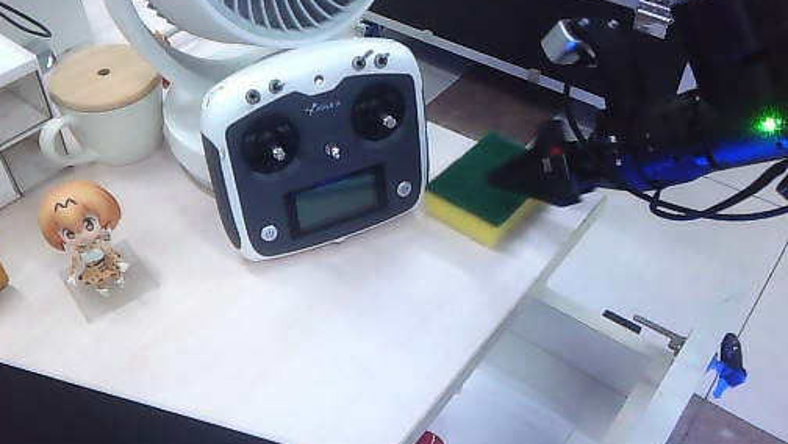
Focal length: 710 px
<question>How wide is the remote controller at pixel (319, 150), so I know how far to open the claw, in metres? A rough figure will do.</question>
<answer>About 0.17 metres</answer>
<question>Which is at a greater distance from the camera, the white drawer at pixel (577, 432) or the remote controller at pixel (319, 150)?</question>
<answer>The white drawer</answer>
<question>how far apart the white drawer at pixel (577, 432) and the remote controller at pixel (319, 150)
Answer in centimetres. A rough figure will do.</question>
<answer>About 34 centimetres</answer>
